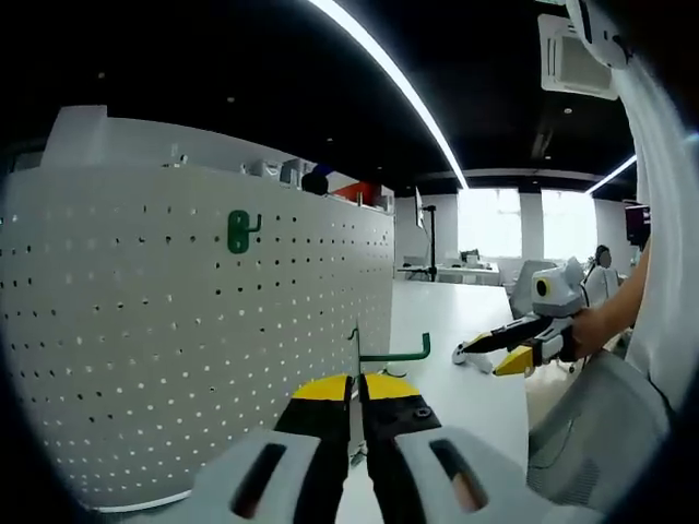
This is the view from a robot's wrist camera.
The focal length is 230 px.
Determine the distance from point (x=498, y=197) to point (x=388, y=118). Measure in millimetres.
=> 3607 mm.
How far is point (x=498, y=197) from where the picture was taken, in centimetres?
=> 464.7 cm.
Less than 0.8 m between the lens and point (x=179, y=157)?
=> Nope.
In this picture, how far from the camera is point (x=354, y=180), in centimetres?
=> 454.9 cm.
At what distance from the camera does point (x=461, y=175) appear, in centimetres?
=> 398.4 cm.
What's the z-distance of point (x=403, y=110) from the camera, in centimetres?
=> 258.6 cm.
